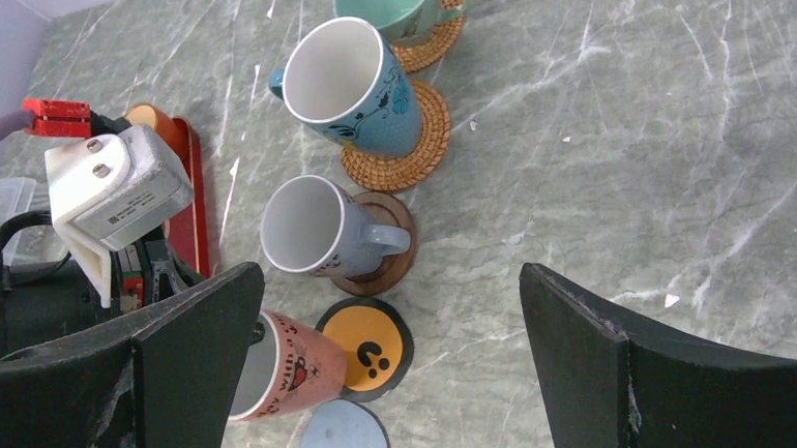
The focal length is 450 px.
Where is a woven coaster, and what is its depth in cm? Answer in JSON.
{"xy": [382, 174], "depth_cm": 39.4}
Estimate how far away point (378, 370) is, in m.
0.35
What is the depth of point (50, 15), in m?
0.75
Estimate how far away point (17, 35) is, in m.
0.74
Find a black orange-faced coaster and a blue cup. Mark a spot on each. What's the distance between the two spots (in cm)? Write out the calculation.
Black orange-faced coaster: at (361, 322), depth: about 36.9 cm
Blue cup: at (343, 88), depth: about 35.3 cm
Gap in the image plane: about 18.8 cm
Depth gap = 36.9 - 35.3 = 1.6 cm
Straight-line distance = sqrt(gap in the image plane^2 + depth gap^2) = sqrt(18.8^2 + 1.6^2) = 18.9 cm
